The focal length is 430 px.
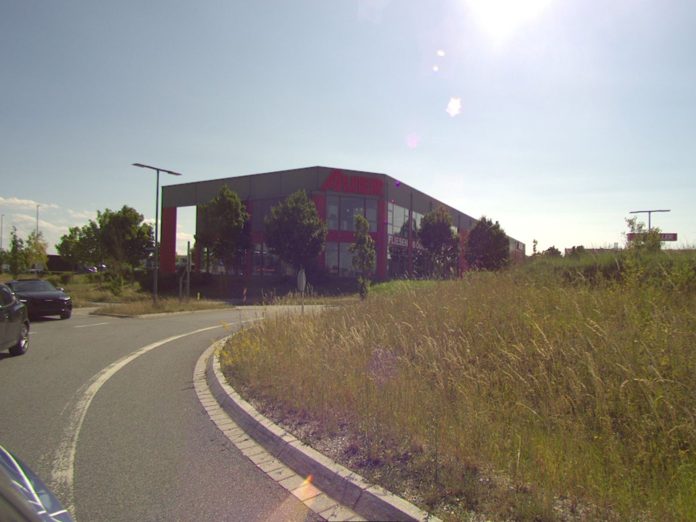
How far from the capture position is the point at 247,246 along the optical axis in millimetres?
38918

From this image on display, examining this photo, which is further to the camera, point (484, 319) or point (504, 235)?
point (504, 235)

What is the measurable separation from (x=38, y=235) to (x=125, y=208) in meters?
32.3

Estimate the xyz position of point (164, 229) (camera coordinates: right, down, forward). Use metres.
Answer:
(-22.42, -3.81, 54.09)

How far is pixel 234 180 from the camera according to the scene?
4824 centimetres

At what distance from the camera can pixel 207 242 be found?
126 ft

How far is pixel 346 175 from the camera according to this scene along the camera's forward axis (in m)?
43.8

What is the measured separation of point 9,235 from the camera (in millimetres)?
42628

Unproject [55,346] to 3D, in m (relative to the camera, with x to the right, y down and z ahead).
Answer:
(-6.68, 1.89, 10.22)

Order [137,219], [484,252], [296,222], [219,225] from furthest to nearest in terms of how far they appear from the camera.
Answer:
[484,252] → [137,219] → [219,225] → [296,222]

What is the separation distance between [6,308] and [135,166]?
45.9ft

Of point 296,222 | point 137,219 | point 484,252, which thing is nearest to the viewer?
point 296,222

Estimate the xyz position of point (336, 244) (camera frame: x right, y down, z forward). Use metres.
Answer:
(-1.12, -1.62, 43.20)

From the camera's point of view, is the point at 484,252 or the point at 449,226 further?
the point at 484,252

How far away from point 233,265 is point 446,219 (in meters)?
20.1

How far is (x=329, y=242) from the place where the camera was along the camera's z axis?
4278 centimetres

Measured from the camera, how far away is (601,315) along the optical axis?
6.42m

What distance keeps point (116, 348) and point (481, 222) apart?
54.6 metres

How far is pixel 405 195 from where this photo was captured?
1975 inches

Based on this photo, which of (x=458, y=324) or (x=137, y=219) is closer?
(x=458, y=324)

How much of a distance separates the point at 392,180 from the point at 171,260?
92.0ft

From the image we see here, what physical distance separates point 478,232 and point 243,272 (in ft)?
102

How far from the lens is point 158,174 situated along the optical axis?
2253 cm
